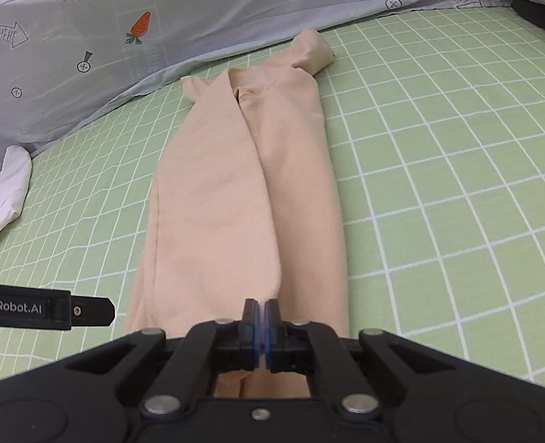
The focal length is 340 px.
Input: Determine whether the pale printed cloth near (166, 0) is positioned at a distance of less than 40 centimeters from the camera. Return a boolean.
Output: False
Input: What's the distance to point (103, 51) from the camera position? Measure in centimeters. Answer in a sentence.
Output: The z-distance from the camera to point (103, 51) is 54.8 centimeters.
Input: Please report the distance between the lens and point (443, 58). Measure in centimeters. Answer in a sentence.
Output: In this image, the depth of point (443, 58) is roughly 36.3 centimeters.
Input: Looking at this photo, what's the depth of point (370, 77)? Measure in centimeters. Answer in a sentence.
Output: Point (370, 77) has a depth from the camera of 38.2 centimeters.
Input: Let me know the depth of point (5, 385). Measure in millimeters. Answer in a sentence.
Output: In camera coordinates, point (5, 385) has a depth of 49 millimeters.
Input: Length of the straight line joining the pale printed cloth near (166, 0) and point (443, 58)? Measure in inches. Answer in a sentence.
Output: The direct distance between the pale printed cloth near (166, 0) and point (443, 58) works out to 18.6 inches.
